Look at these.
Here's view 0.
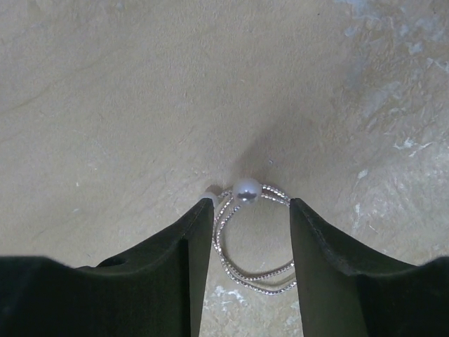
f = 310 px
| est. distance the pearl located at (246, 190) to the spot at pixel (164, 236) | 0.079 m |
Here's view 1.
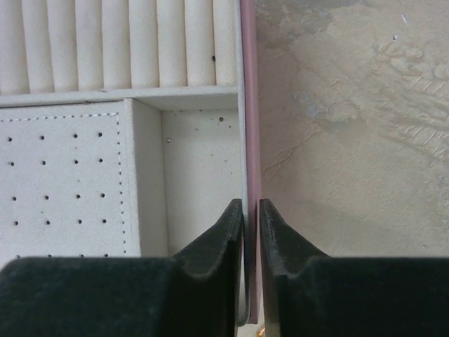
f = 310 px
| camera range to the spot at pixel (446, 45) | 0.184 m |
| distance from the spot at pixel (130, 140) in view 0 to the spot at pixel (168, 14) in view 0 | 0.070 m |
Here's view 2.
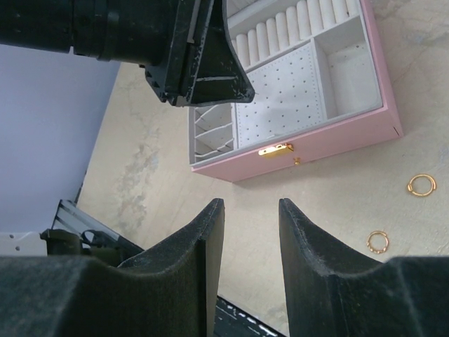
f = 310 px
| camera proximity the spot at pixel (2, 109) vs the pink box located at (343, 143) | the pink box located at (343, 143) |
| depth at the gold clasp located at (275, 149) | 0.307 m |
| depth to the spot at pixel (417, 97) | 0.297 m |
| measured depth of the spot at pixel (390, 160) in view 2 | 0.301 m |
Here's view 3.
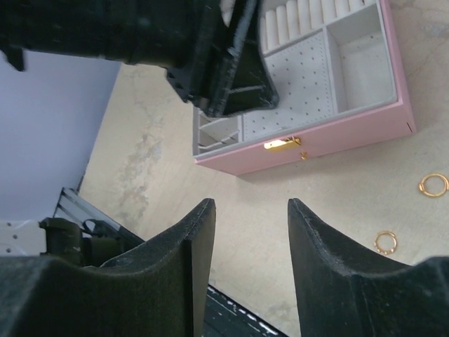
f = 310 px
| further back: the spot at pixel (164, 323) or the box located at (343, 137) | the box located at (343, 137) |
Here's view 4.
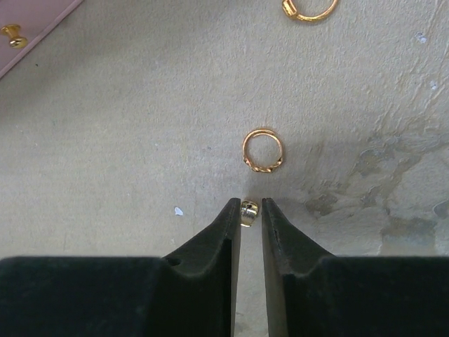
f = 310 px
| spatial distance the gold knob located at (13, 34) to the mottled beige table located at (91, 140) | 0.060 m |
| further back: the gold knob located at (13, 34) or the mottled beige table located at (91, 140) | the mottled beige table |
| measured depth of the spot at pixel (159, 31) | 0.146 m |
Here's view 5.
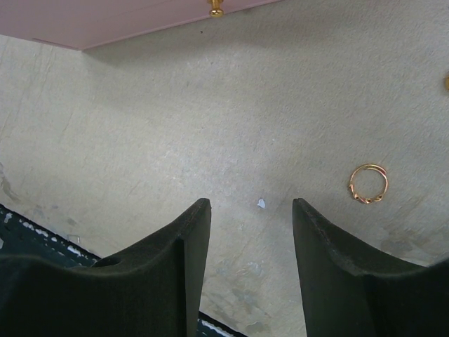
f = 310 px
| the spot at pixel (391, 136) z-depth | 0.152 m |
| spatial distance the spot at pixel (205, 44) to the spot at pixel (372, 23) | 0.093 m |
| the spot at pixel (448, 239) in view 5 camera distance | 0.149 m |
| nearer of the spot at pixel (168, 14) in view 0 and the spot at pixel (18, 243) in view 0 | the spot at pixel (168, 14) in view 0 |
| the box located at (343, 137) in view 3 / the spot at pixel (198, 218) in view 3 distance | 0.220 m |
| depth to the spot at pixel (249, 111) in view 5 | 0.181 m |
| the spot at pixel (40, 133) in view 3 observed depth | 0.690 m |
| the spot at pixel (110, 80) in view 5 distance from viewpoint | 0.217 m |
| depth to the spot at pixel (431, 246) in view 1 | 0.190 m |
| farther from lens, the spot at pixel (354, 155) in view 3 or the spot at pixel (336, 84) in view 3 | the spot at pixel (354, 155) in view 3 |
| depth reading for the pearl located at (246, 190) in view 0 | 0.170 m |
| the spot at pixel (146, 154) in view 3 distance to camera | 0.571 m |
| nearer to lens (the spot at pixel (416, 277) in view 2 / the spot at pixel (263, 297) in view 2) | the spot at pixel (416, 277) in view 2 |
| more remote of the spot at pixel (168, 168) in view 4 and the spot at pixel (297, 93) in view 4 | the spot at pixel (168, 168) in view 4 |
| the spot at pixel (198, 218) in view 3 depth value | 0.113 m |
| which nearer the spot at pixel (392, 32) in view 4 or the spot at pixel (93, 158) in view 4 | the spot at pixel (392, 32) in view 4 |
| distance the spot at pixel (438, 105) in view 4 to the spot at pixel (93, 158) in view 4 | 0.178 m |
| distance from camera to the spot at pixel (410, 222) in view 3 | 0.269 m |
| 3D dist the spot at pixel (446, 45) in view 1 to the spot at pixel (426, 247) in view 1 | 0.134 m |
